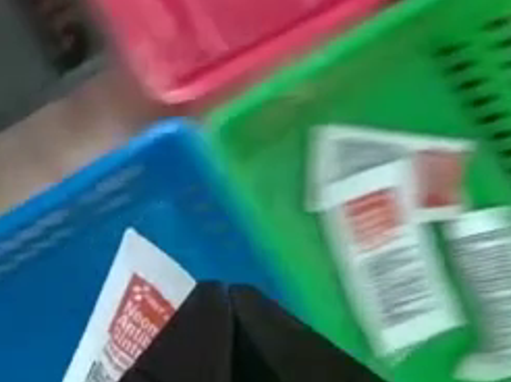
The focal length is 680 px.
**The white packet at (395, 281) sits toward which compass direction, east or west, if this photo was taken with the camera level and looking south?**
West.

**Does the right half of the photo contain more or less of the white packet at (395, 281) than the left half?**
More.

